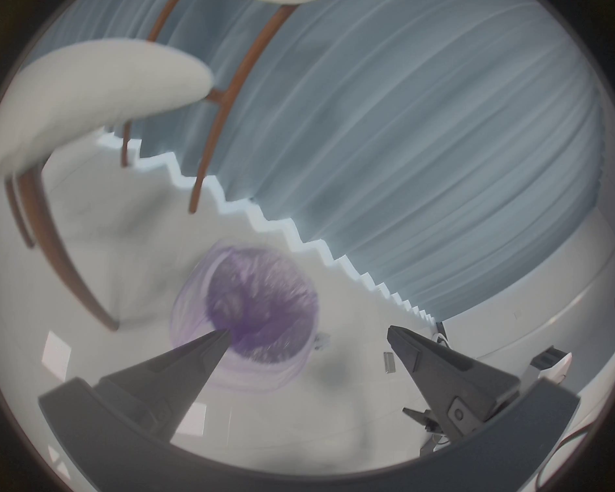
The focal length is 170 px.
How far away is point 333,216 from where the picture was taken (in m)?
0.724

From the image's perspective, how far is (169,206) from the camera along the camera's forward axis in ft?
1.560

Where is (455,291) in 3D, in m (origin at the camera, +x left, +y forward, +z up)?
(-1.241, 1.116, -0.378)

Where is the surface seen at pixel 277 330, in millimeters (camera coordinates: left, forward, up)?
(58, 302, -162)

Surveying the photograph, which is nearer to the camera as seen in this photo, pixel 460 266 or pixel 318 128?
pixel 318 128

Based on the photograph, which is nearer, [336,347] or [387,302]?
[336,347]

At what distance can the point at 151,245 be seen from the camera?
0.383 meters

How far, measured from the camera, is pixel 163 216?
0.445 metres

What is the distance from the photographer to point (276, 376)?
437mm

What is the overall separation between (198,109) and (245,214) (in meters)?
0.450

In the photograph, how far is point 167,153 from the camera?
51.3 centimetres

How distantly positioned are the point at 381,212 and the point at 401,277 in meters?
0.571

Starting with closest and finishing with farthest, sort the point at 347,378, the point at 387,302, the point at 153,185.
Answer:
the point at 153,185 < the point at 347,378 < the point at 387,302

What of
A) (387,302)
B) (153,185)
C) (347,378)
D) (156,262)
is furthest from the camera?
(387,302)

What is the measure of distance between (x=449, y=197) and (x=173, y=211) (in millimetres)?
1100

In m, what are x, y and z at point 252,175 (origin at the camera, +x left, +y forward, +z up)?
(0.209, 0.598, 0.270)

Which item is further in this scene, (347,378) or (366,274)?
(366,274)

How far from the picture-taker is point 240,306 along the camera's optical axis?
0.296m

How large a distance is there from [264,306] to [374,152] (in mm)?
619

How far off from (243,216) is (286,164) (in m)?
0.280

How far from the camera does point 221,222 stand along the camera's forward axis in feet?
1.949

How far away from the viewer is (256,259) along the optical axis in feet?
1.193

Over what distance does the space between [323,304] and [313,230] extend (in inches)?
13.39
